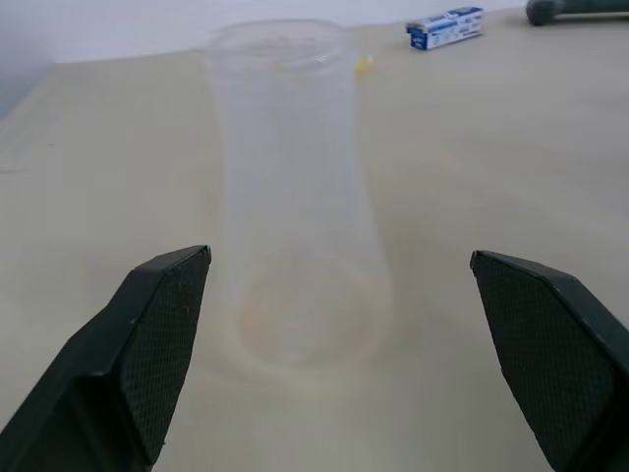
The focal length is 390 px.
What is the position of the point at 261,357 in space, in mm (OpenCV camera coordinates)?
(-22, 55, 176)

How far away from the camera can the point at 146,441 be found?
2.51 inches

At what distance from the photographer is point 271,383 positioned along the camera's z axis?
16.5 centimetres

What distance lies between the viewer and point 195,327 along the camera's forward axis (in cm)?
8.9

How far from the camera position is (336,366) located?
17.1cm

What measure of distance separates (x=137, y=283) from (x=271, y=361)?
11.5 cm

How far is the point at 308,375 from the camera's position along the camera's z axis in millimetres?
168

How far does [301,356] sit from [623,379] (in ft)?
0.44

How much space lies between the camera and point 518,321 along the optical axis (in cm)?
8.0

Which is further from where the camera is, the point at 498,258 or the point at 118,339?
the point at 498,258

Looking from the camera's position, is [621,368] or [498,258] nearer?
[621,368]

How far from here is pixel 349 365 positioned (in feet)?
0.56

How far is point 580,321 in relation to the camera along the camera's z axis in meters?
0.06

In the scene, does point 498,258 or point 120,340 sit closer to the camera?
point 120,340

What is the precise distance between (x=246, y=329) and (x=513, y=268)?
0.14 meters

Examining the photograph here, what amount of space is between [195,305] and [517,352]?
70 mm

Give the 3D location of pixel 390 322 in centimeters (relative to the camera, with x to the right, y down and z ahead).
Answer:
(3.8, 4.1, 18.5)

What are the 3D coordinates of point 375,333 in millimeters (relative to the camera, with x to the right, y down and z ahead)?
(30, 46, 182)

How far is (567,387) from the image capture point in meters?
0.07

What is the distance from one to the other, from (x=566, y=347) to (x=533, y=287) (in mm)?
13
